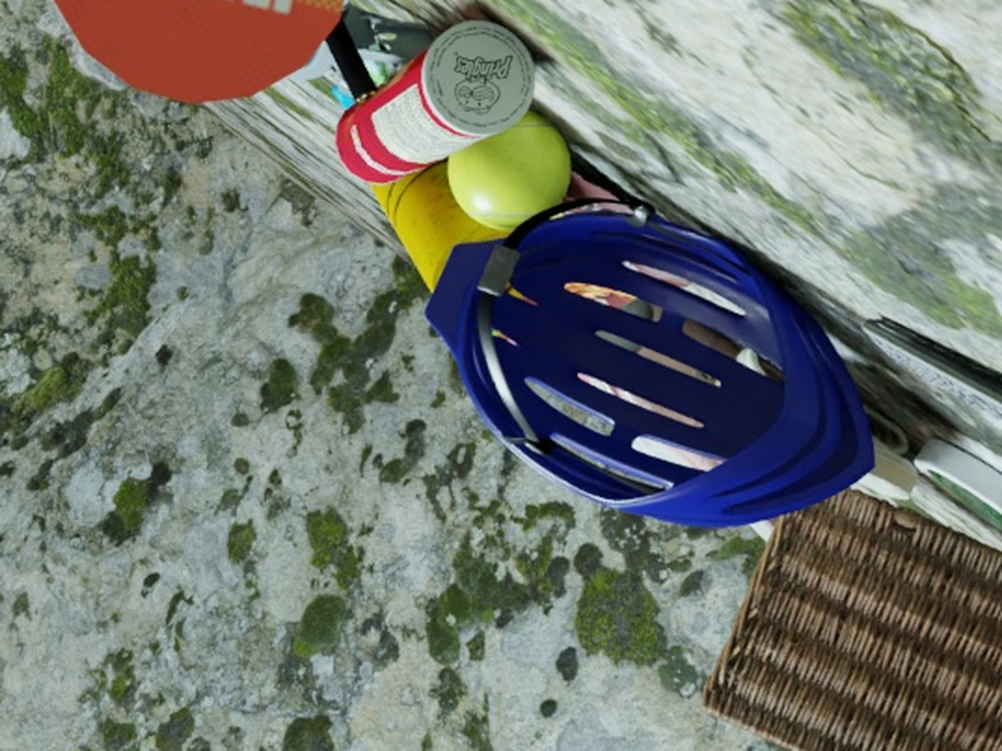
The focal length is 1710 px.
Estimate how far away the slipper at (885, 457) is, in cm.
104.4
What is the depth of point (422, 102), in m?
0.838
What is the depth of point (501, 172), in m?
0.877
